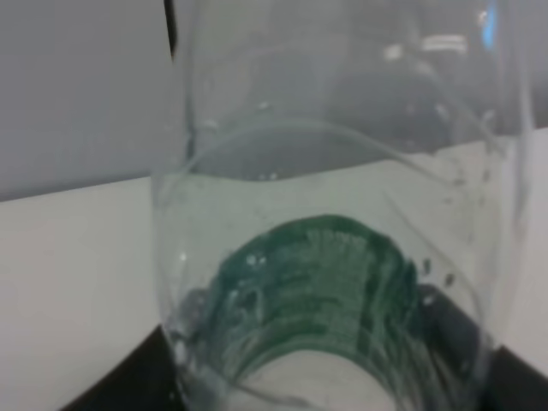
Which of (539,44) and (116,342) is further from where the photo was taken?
(539,44)

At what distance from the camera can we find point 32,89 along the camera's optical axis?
27.4 centimetres

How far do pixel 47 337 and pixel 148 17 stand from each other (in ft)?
0.504

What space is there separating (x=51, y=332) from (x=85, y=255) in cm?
5.2

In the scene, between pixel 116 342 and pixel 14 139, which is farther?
pixel 14 139

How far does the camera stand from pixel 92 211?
292 mm

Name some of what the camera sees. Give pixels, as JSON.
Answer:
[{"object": "bottle", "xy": [330, 258]}]

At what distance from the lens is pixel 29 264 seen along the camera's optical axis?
253mm

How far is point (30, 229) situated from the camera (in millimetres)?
278

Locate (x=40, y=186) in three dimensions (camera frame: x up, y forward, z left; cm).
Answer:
(1.0, 31.5, 13.9)

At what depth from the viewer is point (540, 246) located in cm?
26.3

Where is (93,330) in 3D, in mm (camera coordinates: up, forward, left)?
(-53, 215, 73)

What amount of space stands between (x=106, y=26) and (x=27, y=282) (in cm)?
12.7

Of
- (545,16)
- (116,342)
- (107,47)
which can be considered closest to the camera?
(116,342)

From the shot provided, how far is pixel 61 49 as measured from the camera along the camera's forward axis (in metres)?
0.260

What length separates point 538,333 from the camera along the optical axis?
21.0 cm

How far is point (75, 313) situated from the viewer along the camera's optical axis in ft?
0.733

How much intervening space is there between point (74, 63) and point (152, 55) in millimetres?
39
